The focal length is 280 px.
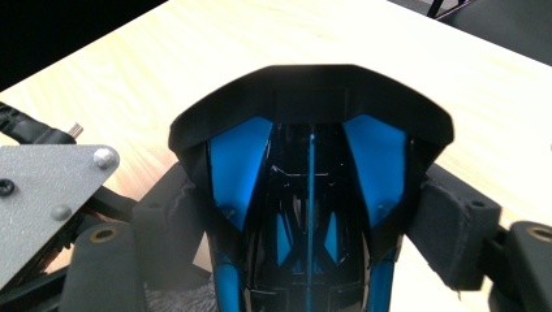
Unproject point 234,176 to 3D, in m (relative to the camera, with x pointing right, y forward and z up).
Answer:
(-0.011, 0.075, -0.005)

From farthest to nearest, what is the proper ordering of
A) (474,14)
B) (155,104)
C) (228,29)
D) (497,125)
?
(474,14), (228,29), (155,104), (497,125)

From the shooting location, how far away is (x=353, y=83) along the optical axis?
0.062m

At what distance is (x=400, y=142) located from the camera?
0.072m

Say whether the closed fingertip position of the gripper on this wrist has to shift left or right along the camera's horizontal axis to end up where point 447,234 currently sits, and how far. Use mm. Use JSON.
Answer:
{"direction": "right", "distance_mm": 34}

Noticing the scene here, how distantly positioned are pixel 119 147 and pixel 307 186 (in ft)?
0.987

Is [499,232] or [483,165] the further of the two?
[483,165]

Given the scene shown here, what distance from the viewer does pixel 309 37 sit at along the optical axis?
37.0cm

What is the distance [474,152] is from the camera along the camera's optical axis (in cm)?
25.2

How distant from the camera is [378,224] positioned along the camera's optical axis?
0.079 metres

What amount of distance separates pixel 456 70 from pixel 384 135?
11.84 inches

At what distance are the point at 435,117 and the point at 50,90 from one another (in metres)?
0.488

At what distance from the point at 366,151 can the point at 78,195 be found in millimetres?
83

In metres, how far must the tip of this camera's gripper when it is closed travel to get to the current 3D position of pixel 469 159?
0.212

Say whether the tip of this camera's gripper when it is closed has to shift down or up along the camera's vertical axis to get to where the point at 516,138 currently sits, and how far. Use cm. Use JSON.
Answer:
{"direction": "up", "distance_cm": 2.2}

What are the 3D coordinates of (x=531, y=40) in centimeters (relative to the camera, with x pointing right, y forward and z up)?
(55.1, 60.6, 24.7)

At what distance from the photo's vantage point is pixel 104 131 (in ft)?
1.095

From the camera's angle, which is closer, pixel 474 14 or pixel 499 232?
pixel 499 232

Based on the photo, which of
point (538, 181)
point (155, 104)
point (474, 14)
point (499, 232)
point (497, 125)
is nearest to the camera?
point (499, 232)

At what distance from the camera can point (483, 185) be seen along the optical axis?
235 mm

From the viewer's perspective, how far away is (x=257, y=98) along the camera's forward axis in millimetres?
64

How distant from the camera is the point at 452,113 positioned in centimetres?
27.6

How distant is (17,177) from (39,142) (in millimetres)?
23

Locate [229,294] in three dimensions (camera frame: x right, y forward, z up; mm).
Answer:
(-13, 80, -40)

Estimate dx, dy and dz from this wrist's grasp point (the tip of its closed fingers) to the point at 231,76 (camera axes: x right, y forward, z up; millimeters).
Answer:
(-64, 238, 105)

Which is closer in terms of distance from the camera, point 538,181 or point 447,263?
point 447,263

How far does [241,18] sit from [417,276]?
387 millimetres
